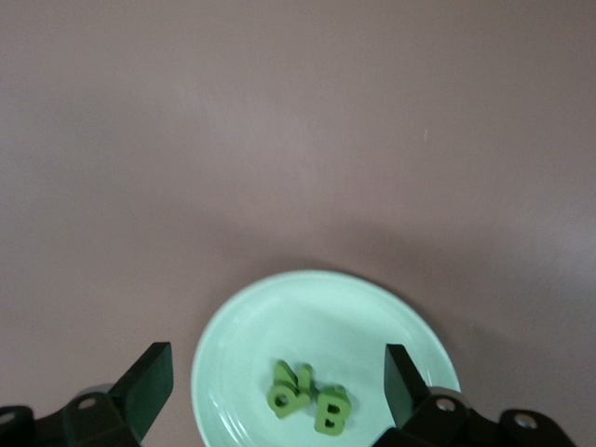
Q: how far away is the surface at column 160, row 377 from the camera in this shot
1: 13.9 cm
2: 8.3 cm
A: 1
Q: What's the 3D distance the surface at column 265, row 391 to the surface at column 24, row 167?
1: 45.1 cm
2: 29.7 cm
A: 2
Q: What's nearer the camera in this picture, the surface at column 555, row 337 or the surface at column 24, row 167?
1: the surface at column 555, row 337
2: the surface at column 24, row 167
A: 1
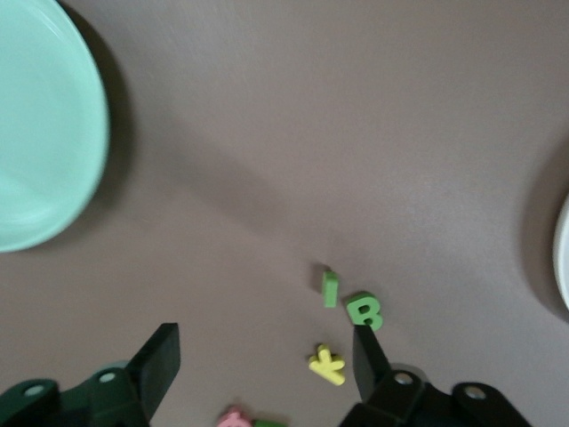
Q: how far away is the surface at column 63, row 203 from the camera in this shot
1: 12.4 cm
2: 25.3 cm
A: 2
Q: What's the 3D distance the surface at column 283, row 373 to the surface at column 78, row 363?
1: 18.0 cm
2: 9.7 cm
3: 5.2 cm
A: 1
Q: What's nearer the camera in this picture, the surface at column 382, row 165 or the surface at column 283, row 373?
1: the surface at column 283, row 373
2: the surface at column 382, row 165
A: 2
